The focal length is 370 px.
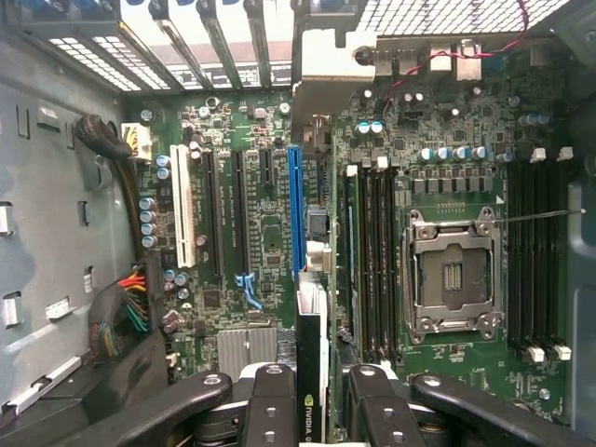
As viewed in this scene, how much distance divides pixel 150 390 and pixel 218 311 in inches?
2.79

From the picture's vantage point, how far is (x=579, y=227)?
27.3 cm

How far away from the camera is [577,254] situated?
10.73 inches

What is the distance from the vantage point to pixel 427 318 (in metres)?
0.28

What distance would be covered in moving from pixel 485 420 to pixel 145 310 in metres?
0.22

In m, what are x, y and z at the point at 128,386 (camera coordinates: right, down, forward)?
(-0.091, 0.086, 0.196)

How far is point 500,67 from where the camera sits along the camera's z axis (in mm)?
265

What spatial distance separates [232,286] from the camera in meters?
0.27

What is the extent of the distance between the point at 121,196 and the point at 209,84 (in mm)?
100

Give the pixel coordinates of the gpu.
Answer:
(311, 363)

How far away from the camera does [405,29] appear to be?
0.22m

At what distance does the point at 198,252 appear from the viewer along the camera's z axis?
10.64 inches

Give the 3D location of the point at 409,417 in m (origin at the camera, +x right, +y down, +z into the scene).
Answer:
(0.026, 0.045, 0.086)

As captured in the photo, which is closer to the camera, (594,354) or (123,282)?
(123,282)

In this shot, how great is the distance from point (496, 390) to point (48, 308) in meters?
0.31

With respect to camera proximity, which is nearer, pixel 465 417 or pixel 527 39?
pixel 465 417

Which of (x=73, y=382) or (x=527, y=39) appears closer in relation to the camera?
(x=73, y=382)

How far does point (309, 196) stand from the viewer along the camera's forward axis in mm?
271
